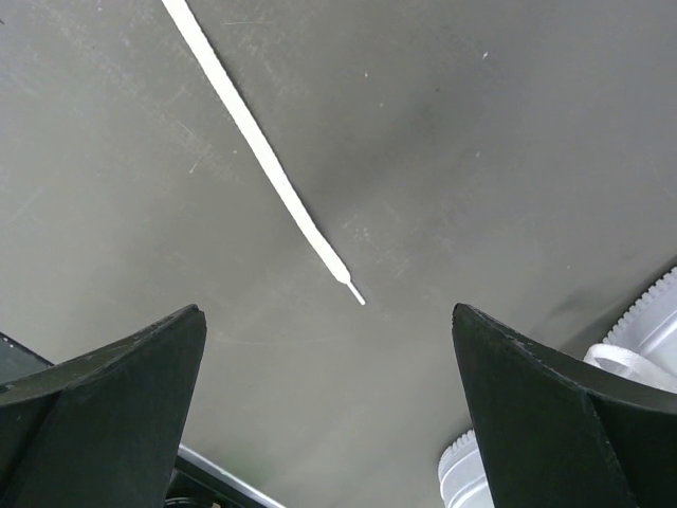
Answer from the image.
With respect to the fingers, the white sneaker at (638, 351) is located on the right.
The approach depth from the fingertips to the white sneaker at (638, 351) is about 0.8 inches.
